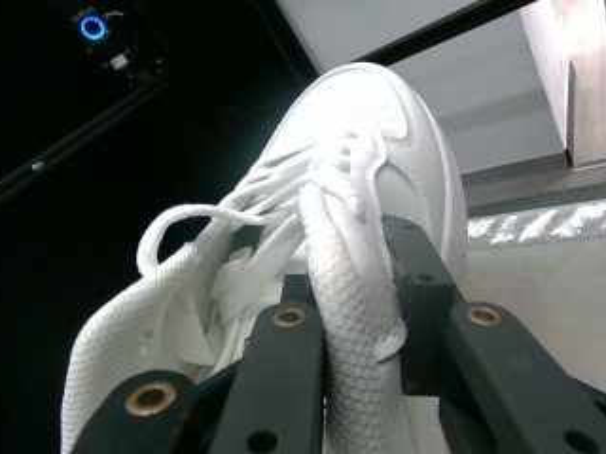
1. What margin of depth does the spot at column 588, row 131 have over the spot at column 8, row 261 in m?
0.6 m
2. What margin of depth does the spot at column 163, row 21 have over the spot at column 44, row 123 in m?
0.2 m
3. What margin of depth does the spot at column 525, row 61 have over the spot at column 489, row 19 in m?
0.5 m
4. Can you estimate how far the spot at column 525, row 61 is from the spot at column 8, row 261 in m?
1.6 m
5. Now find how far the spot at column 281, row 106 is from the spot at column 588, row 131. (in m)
1.2 m
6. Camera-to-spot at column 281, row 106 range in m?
1.3 m
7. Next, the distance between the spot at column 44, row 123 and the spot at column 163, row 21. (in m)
0.4 m
